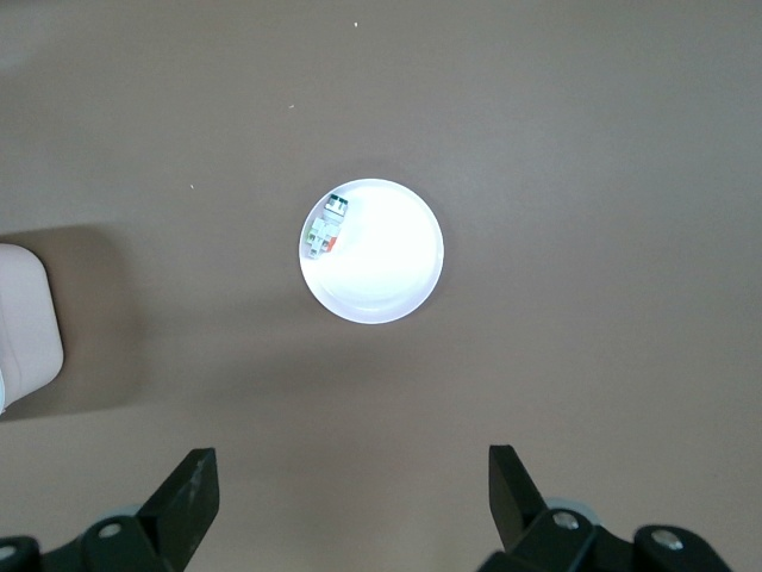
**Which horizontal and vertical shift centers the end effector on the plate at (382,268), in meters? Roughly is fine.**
right by 0.01 meters, up by 0.03 meters

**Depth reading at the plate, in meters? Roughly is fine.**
approx. 0.60 meters

